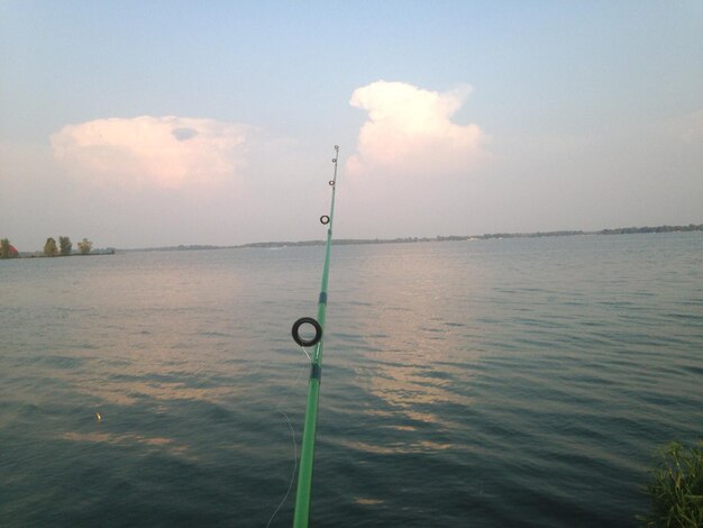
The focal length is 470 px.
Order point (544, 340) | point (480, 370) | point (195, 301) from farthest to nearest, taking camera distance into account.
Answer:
point (195, 301) → point (544, 340) → point (480, 370)

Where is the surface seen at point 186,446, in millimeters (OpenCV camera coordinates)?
(-2840, 3150, 8094)

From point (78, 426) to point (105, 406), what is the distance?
1.15m

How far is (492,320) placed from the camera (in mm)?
19406

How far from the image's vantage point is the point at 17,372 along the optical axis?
1411 centimetres

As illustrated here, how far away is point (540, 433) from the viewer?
314 inches

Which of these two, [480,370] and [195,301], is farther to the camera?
[195,301]

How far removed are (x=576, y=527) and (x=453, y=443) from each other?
2.50m

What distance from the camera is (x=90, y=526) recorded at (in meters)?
5.91

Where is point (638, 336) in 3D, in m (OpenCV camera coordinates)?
(9.14, 2.31, 14.93)

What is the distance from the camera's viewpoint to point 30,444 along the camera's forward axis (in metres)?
8.53

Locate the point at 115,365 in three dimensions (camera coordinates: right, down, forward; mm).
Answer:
(-7322, 3148, 14523)

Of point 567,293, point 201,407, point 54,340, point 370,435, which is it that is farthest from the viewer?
point 567,293

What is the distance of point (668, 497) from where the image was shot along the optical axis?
466 centimetres

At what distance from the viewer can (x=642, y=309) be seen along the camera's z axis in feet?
65.2

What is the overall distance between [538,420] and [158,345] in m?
13.8

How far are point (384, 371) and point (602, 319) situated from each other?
34.1ft

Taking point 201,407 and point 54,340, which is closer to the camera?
point 201,407

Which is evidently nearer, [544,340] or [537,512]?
[537,512]

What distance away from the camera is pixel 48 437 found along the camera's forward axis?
8836mm

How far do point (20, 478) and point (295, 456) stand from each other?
4216 millimetres

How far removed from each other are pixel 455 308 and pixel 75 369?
55.6 ft

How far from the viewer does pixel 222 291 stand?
39.3m
